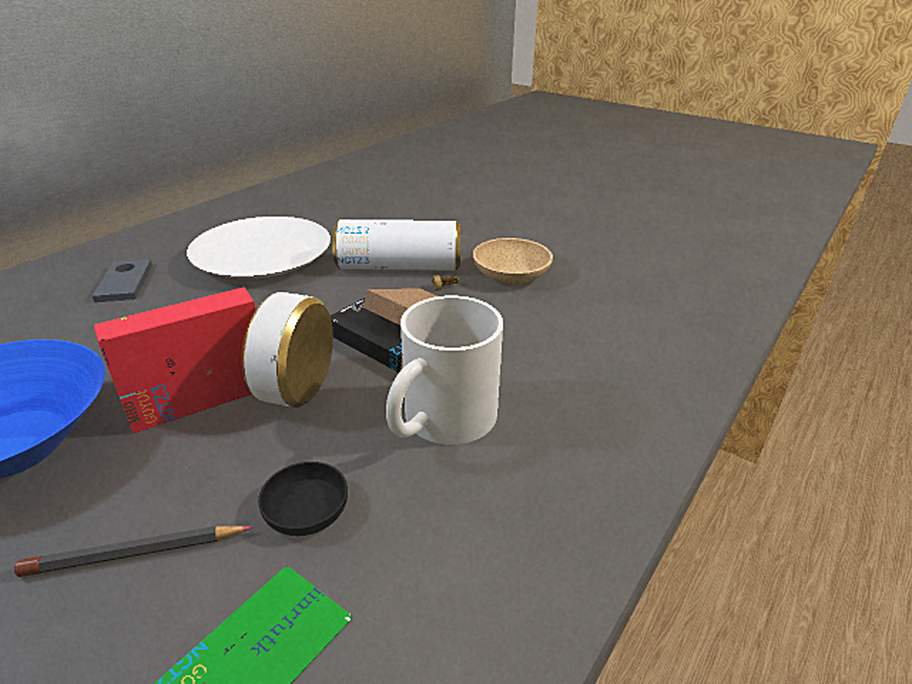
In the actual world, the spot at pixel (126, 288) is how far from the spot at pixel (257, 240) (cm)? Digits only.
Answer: 15.8
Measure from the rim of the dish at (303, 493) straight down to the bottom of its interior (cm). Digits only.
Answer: 1.2
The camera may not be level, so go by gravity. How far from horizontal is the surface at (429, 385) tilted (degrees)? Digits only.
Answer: 90
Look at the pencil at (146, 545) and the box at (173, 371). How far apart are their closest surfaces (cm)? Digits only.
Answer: 10.6
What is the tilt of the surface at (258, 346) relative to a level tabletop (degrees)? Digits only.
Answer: 54
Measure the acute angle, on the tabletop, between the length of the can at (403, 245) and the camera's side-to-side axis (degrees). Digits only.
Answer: 0
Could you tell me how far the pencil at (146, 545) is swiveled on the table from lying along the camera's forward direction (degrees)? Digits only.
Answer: 76
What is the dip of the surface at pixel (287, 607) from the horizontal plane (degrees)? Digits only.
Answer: 0
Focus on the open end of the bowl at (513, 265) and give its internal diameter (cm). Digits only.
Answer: 7.9
